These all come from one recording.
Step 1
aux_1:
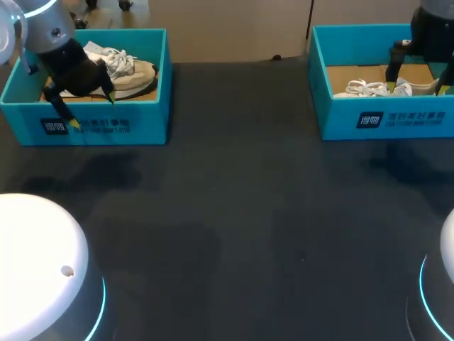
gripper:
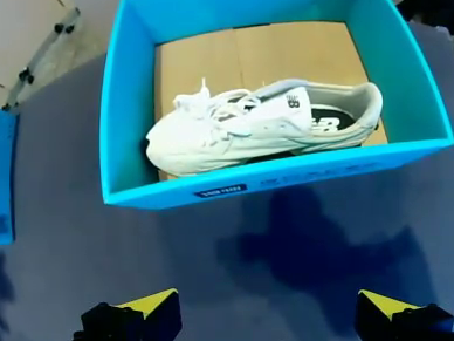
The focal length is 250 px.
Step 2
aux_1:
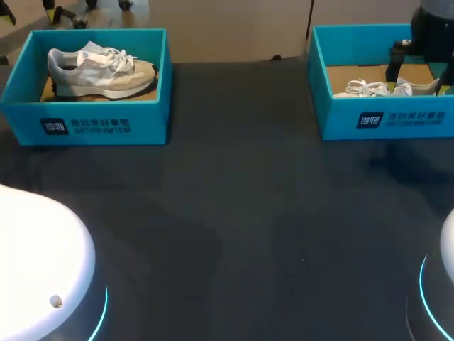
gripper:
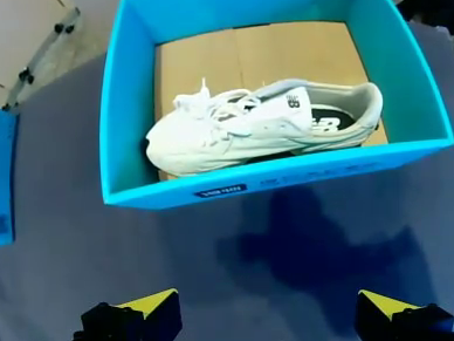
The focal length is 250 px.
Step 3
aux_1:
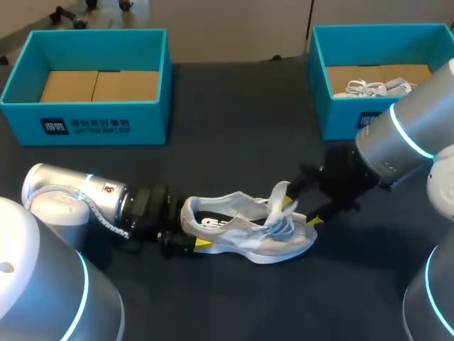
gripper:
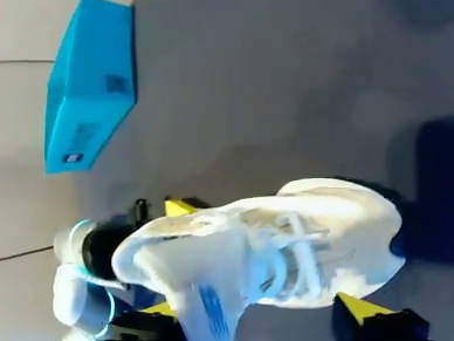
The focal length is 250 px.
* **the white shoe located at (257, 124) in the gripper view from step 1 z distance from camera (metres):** 0.24
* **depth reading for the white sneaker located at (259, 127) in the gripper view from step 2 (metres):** 0.24
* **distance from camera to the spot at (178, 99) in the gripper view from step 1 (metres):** 0.26
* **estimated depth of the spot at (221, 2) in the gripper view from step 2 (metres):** 0.33
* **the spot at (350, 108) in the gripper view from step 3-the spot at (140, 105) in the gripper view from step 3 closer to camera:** spot at (350, 108) in the gripper view from step 3
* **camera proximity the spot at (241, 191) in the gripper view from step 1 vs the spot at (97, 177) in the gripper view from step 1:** spot at (241, 191) in the gripper view from step 1
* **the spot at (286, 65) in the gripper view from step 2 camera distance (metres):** 0.37
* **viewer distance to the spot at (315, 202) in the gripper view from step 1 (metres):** 0.32
